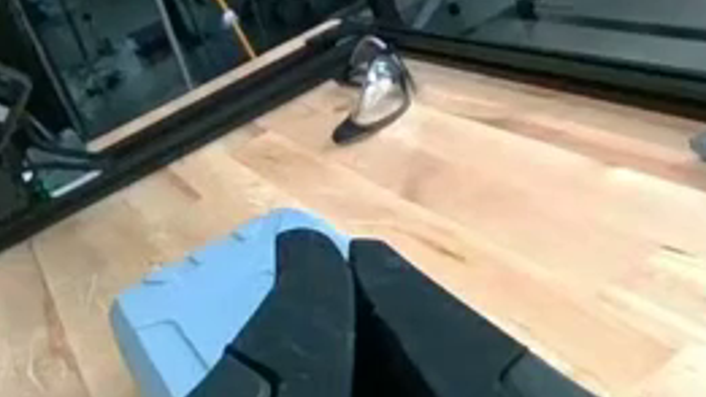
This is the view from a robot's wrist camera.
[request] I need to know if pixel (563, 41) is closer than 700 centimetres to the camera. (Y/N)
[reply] Y
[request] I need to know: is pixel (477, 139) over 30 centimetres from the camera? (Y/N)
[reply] Y
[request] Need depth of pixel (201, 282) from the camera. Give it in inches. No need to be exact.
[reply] Somewhere near 16 inches.
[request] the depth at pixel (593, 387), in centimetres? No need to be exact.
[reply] Roughly 35 centimetres from the viewpoint.
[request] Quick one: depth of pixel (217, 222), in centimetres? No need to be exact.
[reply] It's about 61 centimetres away.
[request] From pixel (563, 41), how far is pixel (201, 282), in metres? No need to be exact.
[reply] approx 2.65 metres
